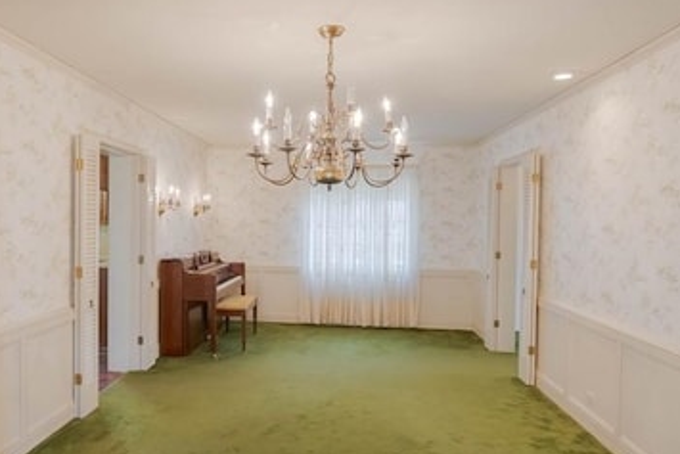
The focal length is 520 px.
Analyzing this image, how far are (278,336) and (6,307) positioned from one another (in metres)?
3.84

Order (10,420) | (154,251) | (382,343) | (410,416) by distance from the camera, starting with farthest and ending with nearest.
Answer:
(382,343)
(154,251)
(410,416)
(10,420)

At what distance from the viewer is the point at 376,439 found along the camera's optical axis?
11.4ft

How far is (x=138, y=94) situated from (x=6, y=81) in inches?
57.5

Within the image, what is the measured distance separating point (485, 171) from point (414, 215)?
1.02 metres

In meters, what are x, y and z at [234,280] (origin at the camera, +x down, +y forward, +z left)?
(0.68, 6.45, 1.37)

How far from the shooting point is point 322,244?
23.4 feet

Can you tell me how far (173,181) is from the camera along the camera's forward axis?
5.59m

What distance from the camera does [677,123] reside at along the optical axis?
120 inches

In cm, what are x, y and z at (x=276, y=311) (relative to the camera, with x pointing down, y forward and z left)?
(119, 723, 93)

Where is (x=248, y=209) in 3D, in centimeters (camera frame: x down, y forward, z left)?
(-24, 721, 133)

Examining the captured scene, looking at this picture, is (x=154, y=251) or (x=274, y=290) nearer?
(x=154, y=251)

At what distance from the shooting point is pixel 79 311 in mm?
3516

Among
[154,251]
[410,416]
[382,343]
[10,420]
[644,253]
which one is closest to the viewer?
[10,420]

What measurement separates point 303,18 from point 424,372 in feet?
11.8

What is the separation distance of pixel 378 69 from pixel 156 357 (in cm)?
347

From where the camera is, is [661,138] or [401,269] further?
[401,269]

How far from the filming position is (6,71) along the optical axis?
274 centimetres

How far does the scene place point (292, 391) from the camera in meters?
4.31

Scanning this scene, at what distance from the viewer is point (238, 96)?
4.28 meters

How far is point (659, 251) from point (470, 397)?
6.35 feet

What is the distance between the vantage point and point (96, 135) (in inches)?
147

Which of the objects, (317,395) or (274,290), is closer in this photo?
(317,395)
